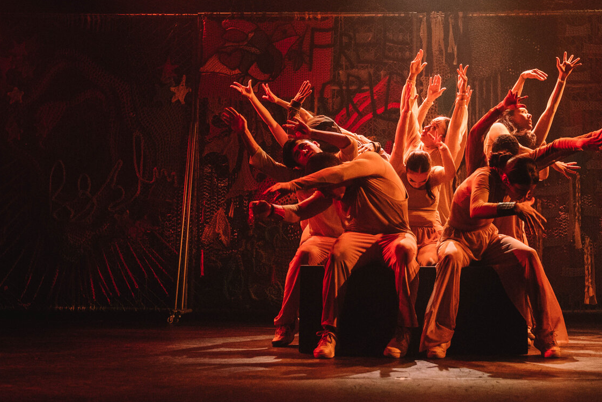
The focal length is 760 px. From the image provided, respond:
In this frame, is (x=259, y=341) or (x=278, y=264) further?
(x=278, y=264)

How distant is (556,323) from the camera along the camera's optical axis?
433 cm

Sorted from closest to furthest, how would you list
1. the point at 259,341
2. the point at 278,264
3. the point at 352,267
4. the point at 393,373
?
the point at 393,373, the point at 352,267, the point at 259,341, the point at 278,264

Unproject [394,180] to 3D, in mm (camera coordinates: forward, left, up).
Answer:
(4782, -595, 128)

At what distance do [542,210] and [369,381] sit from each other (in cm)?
319

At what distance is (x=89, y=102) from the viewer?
6920 mm

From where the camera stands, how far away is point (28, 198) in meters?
6.98

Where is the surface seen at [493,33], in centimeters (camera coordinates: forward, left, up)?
(626, -165, 143)

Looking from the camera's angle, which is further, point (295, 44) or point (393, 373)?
point (295, 44)

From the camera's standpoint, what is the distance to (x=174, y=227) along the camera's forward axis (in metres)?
6.71

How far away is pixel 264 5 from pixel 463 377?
4461mm

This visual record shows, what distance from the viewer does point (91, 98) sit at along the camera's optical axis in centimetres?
692

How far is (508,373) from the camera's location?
11.9 ft

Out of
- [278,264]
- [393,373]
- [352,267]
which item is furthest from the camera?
[278,264]

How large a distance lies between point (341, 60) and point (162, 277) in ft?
7.76

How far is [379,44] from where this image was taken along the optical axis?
6.47 m

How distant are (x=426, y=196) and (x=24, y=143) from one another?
145 inches

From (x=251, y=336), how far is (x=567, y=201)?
2.75 metres

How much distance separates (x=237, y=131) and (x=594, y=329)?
3190 millimetres

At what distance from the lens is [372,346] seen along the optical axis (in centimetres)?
451

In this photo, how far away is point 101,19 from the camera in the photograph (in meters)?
6.94

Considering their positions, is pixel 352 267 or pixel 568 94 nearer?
pixel 352 267

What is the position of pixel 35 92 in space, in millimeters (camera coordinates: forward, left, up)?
(7027, 2262, 966)
